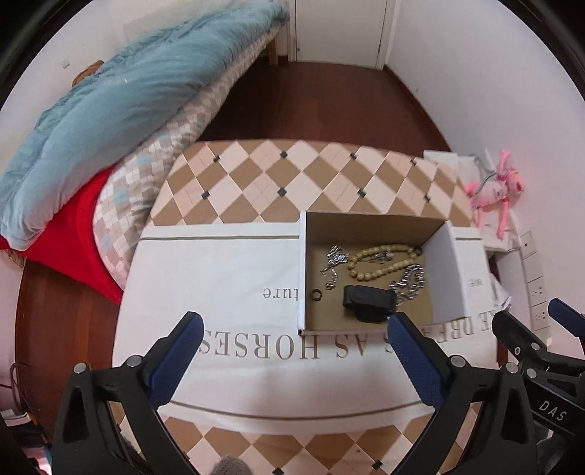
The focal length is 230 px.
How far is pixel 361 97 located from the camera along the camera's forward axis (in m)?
1.260

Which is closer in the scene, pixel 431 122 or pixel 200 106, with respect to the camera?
pixel 200 106

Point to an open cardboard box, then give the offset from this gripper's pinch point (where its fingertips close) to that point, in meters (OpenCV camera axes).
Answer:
(369, 225), offset (0.086, -0.061, 0.112)

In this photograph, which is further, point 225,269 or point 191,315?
point 225,269

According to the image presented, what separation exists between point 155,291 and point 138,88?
0.405 m

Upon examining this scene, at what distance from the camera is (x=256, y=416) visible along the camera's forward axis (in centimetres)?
19.8

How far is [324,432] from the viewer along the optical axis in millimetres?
189

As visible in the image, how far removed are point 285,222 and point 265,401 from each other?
0.227m

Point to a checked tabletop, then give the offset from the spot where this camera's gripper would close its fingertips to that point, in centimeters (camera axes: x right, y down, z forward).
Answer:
(278, 183), offset (-2.3, -13.4, 20.3)

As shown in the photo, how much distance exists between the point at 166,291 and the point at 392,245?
0.306 m

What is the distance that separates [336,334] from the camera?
0.786ft

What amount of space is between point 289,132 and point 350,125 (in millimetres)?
352

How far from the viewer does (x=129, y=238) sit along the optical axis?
309mm

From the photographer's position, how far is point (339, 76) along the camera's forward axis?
142.4 cm

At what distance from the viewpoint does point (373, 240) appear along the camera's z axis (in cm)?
27.2

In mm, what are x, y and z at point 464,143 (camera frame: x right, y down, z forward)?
(857, -523, 788)

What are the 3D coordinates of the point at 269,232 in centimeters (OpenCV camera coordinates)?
(-3.2, -2.1, 29.7)

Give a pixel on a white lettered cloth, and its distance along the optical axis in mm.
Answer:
(227, 278), 270 mm

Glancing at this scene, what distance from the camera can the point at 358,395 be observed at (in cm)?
20.8

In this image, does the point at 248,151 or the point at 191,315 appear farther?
the point at 248,151
